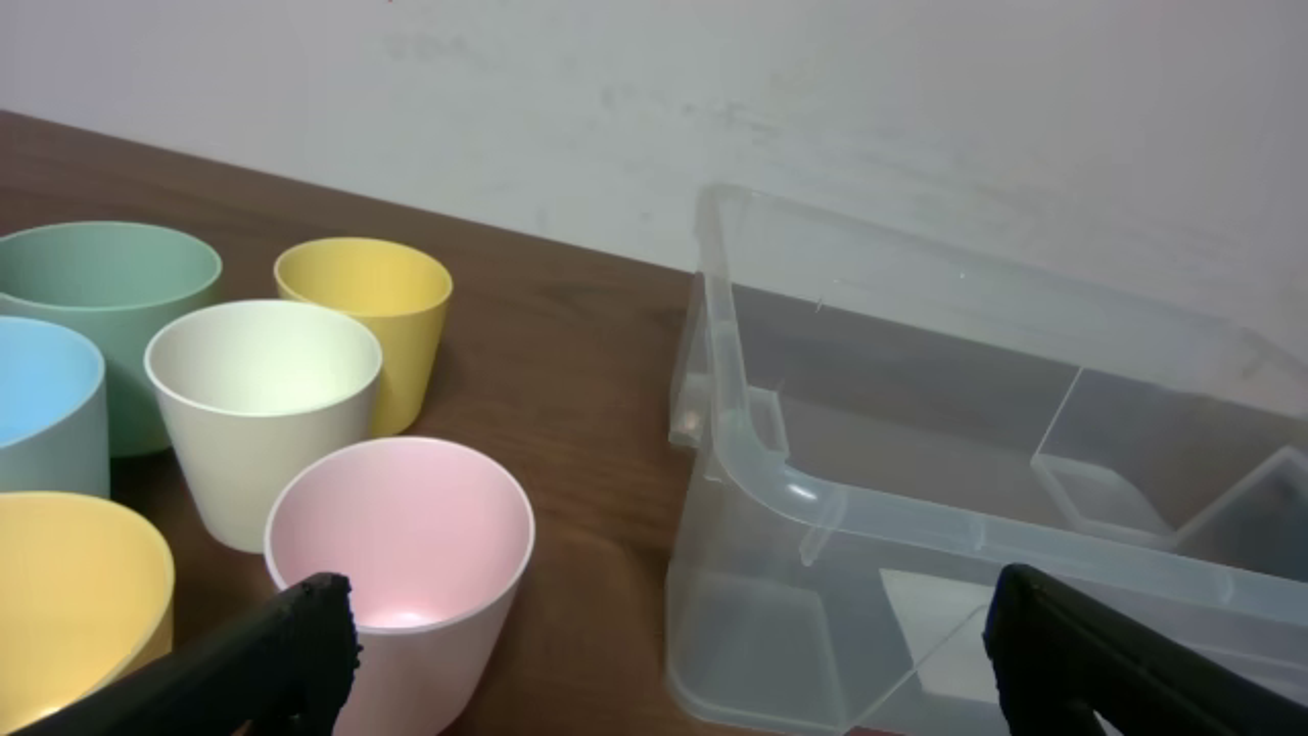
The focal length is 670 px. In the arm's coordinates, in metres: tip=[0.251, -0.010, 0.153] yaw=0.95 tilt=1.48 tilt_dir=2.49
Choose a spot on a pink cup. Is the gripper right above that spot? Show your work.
Pink cup: at (401, 514)
Spot straight below the gripper: below the image
Offset right in the image ~ -0.063 m
Offset up in the image ~ 0.111 m
Image right, in the arm's axes = (cos(yaw), sin(yaw)) = (cos(0.95), sin(0.95)) = (0.582, 0.813)
Image up, in the arm's axes = (-sin(yaw), cos(yaw)) = (-0.813, 0.582)
Move = offset right * image right + offset up * image up = -0.063 * (0.582, 0.813) + 0.111 * (-0.813, 0.582) = (-0.127, 0.013) m
Goal = tip + move = (0.251, -0.010) + (-0.127, 0.013) = (0.124, 0.003) m
Distance to move = sqrt((-0.127)**2 + 0.013**2) = 0.128 m
Lined up (within 0.02 m)? 0.128 >= 0.02, so no
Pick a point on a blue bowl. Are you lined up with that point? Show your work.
Blue bowl: at (52, 364)
Spot straight below the gripper: below the image
Offset right in the image ~ -0.194 m
Offset up in the image ~ 0.133 m
Image right, in the arm's axes = (cos(yaw), sin(yaw)) = (cos(0.95), sin(0.95)) = (0.582, 0.813)
Image up, in the arm's axes = (-sin(yaw), cos(yaw)) = (-0.813, 0.582)
Move = offset right * image right + offset up * image up = -0.194 * (0.582, 0.813) + 0.133 * (-0.813, 0.582) = (-0.221, -0.080) m
Goal = tip + move = (0.251, -0.010) + (-0.221, -0.080) = (0.030, -0.090) m
Distance to move = sqrt((-0.221)**2 + (-0.080)**2) = 0.235 m
Lined up (within 0.02 m)? 0.235 >= 0.02, so no
